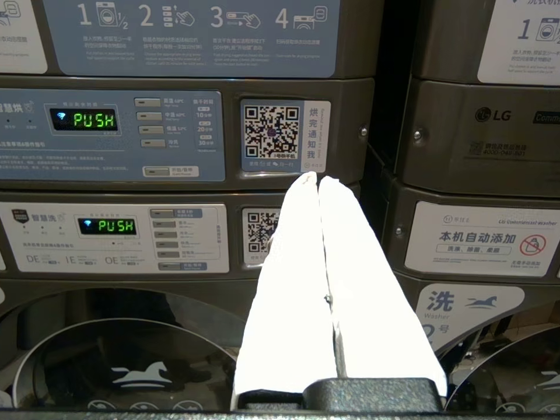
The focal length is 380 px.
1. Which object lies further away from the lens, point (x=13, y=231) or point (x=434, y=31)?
point (x=13, y=231)
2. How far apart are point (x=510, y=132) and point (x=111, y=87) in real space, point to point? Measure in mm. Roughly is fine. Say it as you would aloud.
four hundred forty-two millimetres
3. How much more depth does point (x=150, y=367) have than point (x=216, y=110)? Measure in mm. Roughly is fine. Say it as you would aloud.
two hundred eighteen millimetres
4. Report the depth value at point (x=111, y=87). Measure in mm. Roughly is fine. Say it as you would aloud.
four hundred five millimetres
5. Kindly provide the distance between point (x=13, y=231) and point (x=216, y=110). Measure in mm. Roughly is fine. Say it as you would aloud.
three hundred fourteen millimetres
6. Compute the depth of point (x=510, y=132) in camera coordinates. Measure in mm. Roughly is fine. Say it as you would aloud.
four hundred thirty-six millimetres
